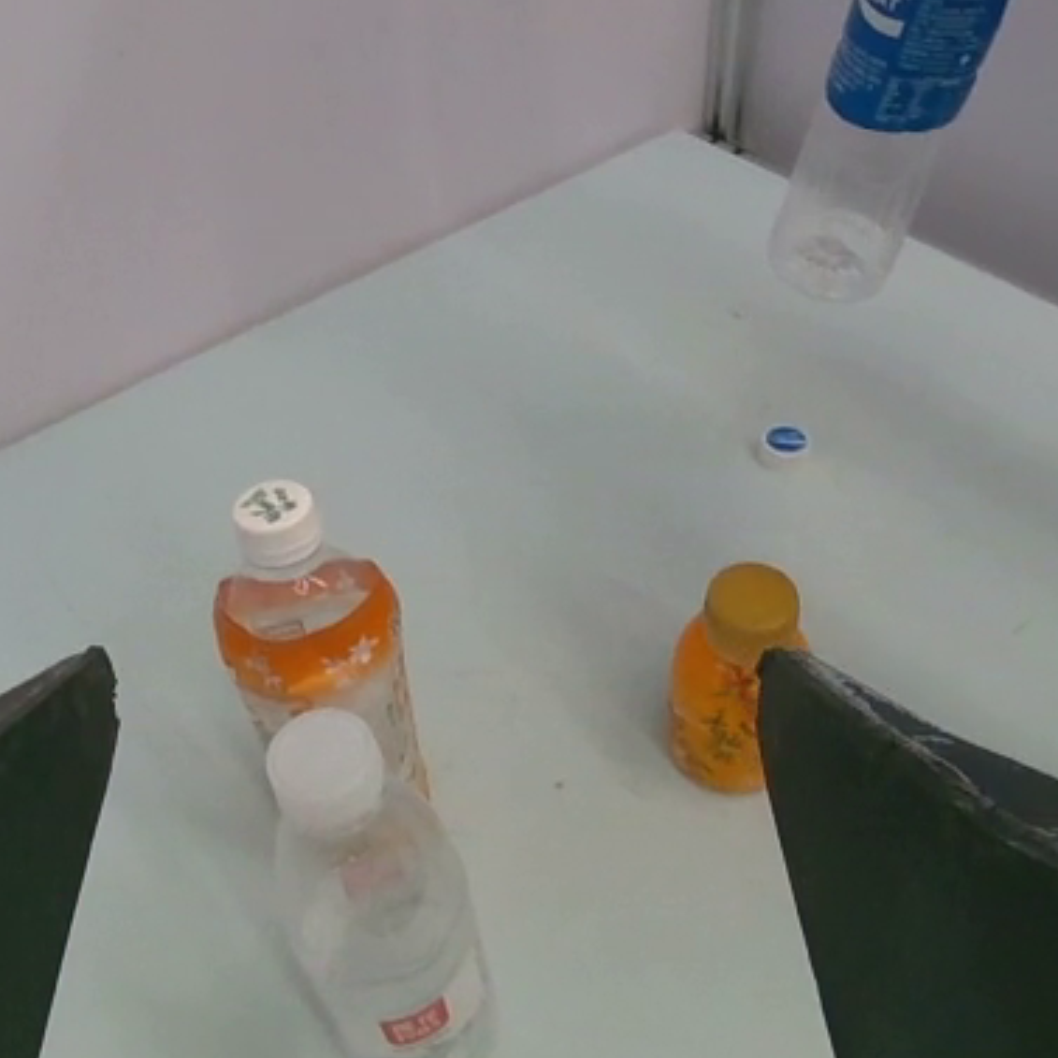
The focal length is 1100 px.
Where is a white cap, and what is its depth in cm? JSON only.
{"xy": [321, 759], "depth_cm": 30.9}
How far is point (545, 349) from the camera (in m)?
0.790
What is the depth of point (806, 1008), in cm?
46.4
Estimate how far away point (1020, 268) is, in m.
0.862
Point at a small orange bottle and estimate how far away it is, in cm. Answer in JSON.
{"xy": [753, 601], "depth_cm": 46.7}
